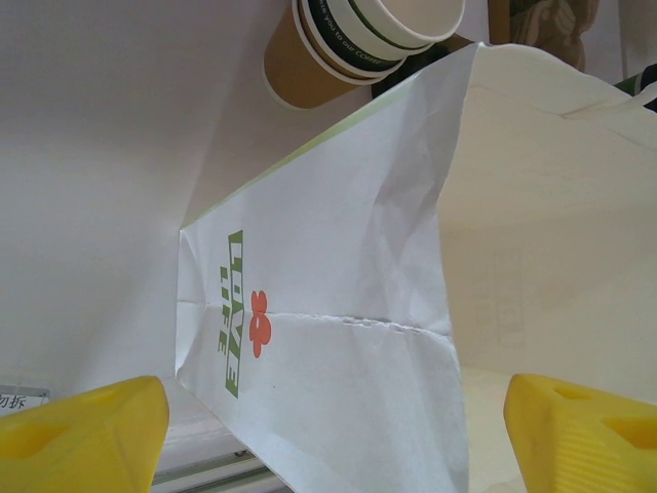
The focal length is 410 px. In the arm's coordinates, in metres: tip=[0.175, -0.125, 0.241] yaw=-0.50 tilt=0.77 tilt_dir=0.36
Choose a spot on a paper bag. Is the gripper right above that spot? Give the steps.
Paper bag: at (315, 320)
Spot straight below the gripper: (335, 396)
Offset right in the image ≈ 0.010 m, ignoring height (the point only appears left of the landing spot because of the viewpoint)
Offset up in the image ≈ 0.016 m
Image right, in the arm's axes = (cos(yaw), sin(yaw)) = (cos(-0.50), sin(-0.50)) = (0.878, -0.479)
Image up, in the arm's axes = (-sin(yaw), cos(yaw)) = (0.479, 0.878)
Move = offset right * image right + offset up * image up = 0.010 * (0.878, -0.479) + 0.016 * (0.479, 0.878) = (0.016, 0.009) m
Target = tip + move = (0.175, -0.125) + (0.016, 0.009) = (0.191, -0.116) m
Length of the move = sqrt(0.016^2 + 0.009^2) = 0.018 m
Lined up (within 0.02 m)? 0.018 < 0.02, so yes
